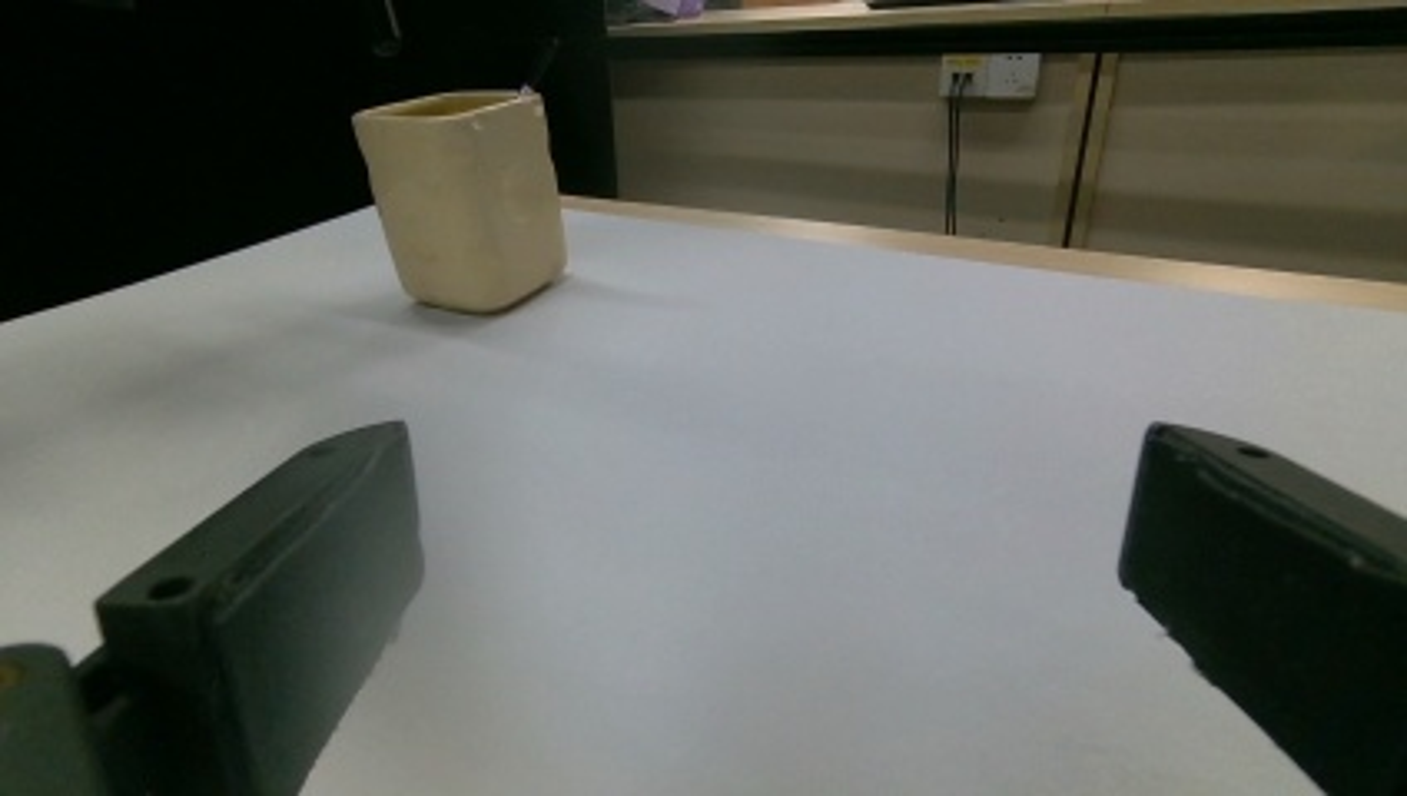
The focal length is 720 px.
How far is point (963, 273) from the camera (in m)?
0.408
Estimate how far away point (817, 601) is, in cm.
20.8
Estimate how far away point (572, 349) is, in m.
0.363
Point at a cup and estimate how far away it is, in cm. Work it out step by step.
Location: (456, 157)
Opposite edges: (384, 220), (556, 183)
Size in the image = √((556 - 384)² + (220 - 183)²) = 176 px
Actual size ≈ 9.6 cm
Depth = focal length × actual size / size in the image = 720 × 9.6 / 176 = 39.3 cm
